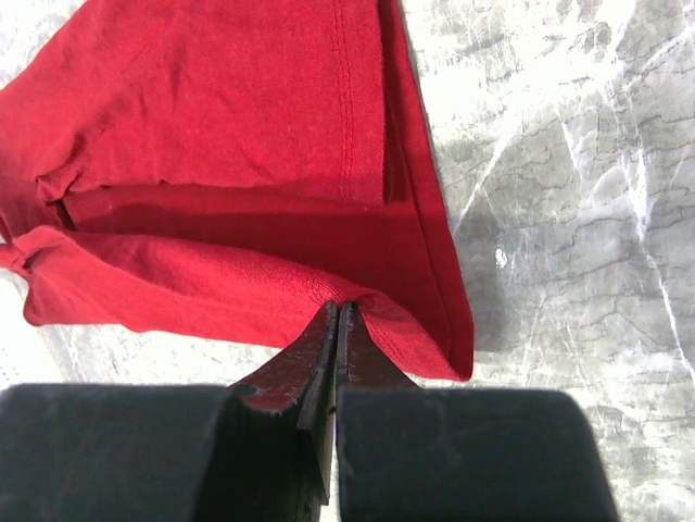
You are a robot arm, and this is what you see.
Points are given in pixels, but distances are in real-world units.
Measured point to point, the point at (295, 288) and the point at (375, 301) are 41 millimetres apart.
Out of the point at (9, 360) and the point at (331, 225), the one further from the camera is the point at (9, 360).
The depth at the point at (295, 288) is 213 millimetres.
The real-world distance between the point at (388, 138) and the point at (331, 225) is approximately 60 millimetres.
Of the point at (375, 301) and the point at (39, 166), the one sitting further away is the point at (39, 166).
